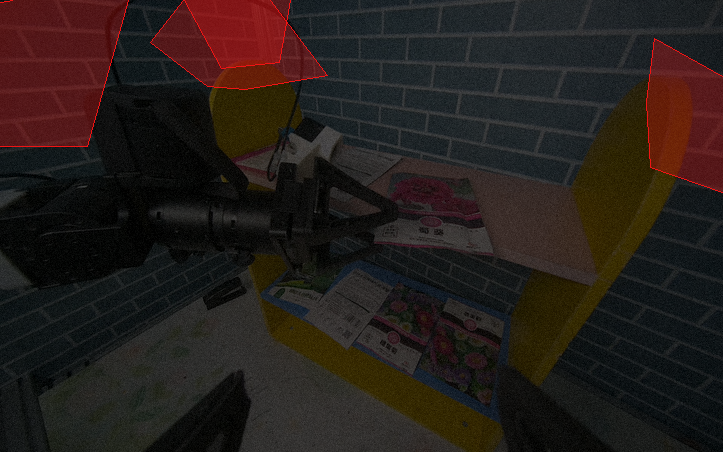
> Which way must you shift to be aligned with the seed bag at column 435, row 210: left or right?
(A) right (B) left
(A)
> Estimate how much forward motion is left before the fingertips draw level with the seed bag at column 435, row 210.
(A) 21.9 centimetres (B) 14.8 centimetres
(A)
